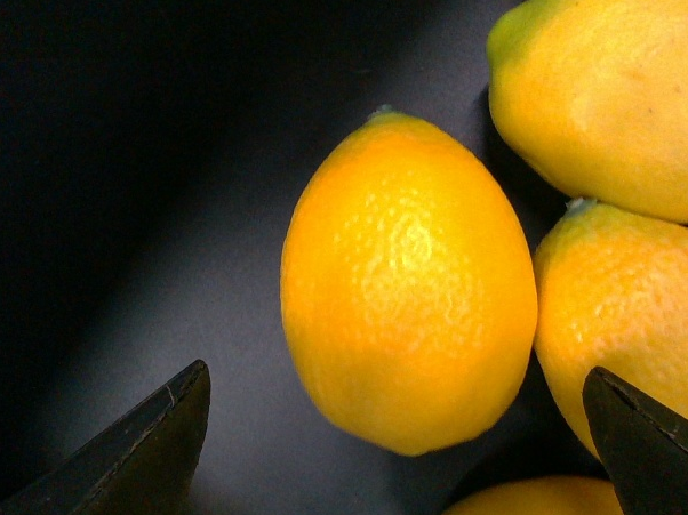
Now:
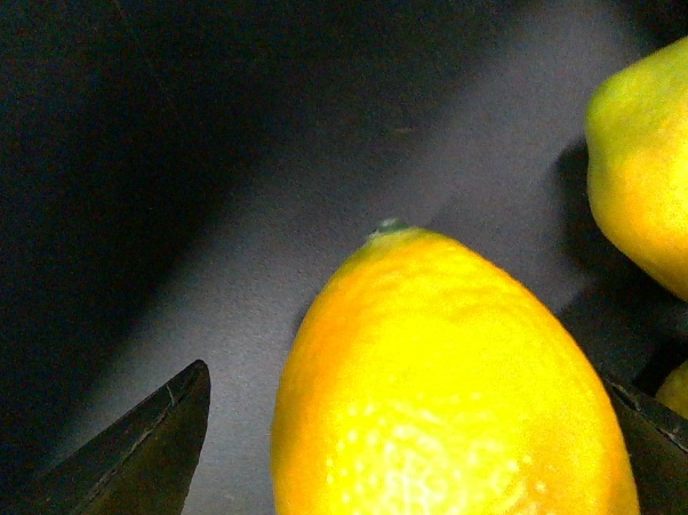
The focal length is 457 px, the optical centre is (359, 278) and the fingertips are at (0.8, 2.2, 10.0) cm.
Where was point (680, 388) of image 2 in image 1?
[544, 245]
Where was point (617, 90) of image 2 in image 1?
[502, 23]
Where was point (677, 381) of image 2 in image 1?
[543, 241]
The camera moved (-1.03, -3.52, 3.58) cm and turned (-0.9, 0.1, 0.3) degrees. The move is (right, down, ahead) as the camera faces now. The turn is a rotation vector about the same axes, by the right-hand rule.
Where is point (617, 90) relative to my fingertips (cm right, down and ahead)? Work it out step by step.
In image 1: (502, 23)
Lens distortion: small
Without the rotation = (502, 23) rotated by (0.9, -0.1, -0.3) degrees = (501, 13)
Shift in x = 501 − 617 = -116 px
Pixels from centre = 501 − 359 = 142 px
Depth = (focal length × move right − pixels from centre × move ahead) / shift = (457 × (-1.03) − 142 × 3.58) / (-116) = (-470.71 − 508.36) / (-116) = -979.07 / (-116) = 8.4 cm
Right of the camera = (x − centre x) × depth / focal length = (617 − 359) × 8.4 / 457 = 4.7 cm
Down from the camera = (y − centre y) × depth / focal length = (90 − 278) × 8.4 / 457 = -3.5 cm
From the fingertips = (right, down, depth) − fingertips = (4.7, -3.5, 8.4) − (0.8, 2.2, 10.0) = (3.9, -5.7, -1.6) cm
Between the fingers? no
